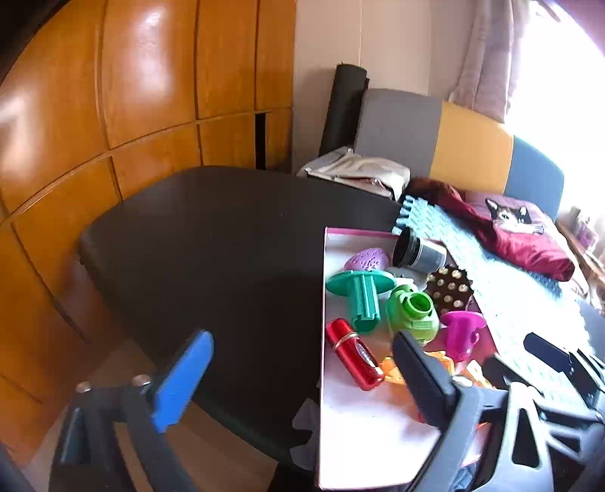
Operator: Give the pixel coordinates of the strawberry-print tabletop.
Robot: I can't spot any strawberry-print tabletop.
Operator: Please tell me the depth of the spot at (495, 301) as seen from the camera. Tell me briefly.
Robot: Approximately 10.2 inches.
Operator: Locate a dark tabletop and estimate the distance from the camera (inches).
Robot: (212, 242), 14.4 inches
